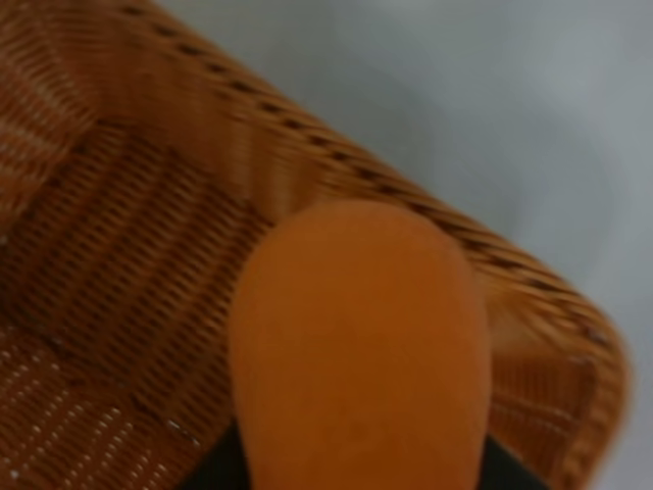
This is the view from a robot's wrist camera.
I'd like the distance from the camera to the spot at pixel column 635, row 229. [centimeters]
32.2 centimeters
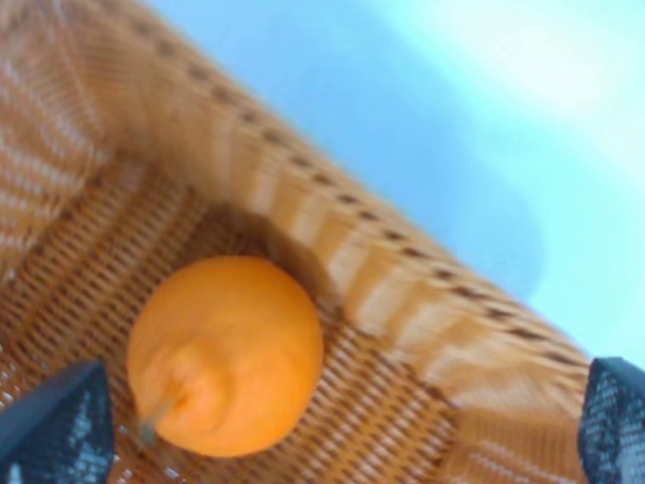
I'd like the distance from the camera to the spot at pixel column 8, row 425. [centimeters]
9.2 centimeters
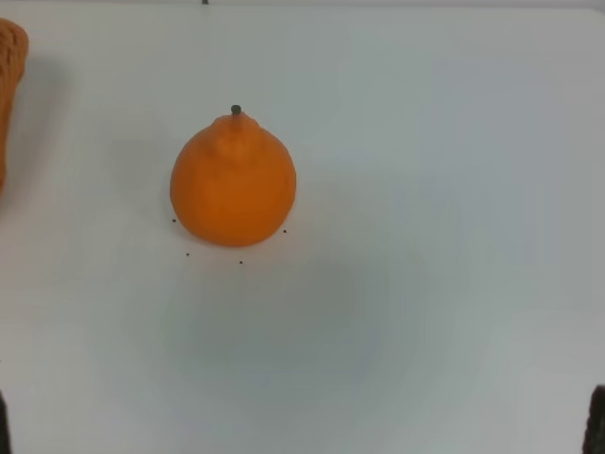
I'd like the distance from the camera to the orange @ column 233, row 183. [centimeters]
45.4 centimeters
